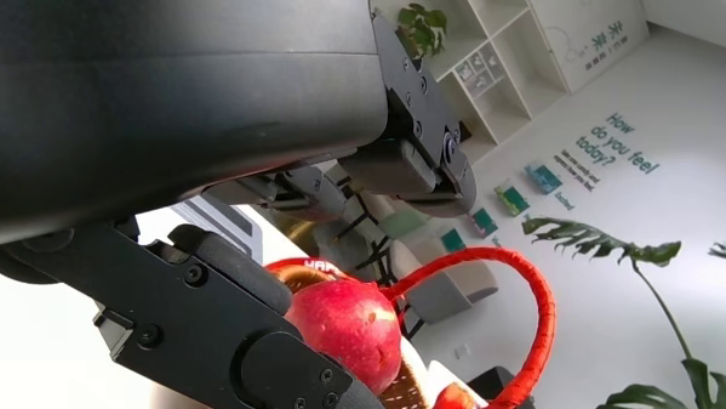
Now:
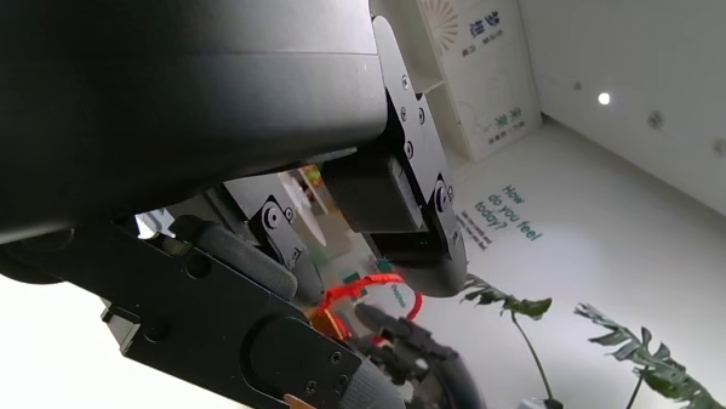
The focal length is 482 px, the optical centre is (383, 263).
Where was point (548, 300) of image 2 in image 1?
[676, 244]
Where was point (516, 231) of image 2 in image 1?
[628, 164]
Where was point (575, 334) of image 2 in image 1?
[712, 279]
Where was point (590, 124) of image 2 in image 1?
[712, 24]
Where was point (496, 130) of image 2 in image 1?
[593, 52]
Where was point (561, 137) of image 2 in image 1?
[675, 47]
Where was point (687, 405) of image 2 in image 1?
out of view
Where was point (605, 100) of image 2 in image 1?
out of view
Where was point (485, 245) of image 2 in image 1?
[592, 185]
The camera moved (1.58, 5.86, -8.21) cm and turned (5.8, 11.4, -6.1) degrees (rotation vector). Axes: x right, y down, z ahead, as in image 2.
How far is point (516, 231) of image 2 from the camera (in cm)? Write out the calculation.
In image 1: (628, 164)
Lens distortion: small
With the camera's turn undone = (628, 164) rotated by (-5.8, -11.4, 6.1) degrees = (521, 239)
Disparity in y = 239 − 231 = 8 px, too small to triangulate
Depth ≈ 350.1 cm
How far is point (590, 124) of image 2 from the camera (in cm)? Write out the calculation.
In image 1: (712, 24)
Lens distortion: small
With the camera's turn undone = (712, 24) rotated by (-5.8, -11.4, 6.1) degrees = (595, 129)
Disparity in x = 595 − 590 = 5 px, too small to triangulate
Depth ≈ 357.4 cm
